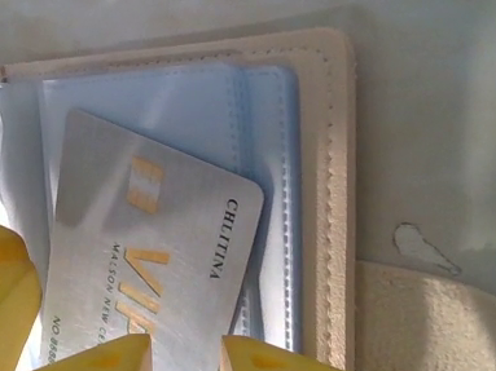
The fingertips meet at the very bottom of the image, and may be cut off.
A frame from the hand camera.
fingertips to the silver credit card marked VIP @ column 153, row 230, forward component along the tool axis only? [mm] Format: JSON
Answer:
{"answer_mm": 26}
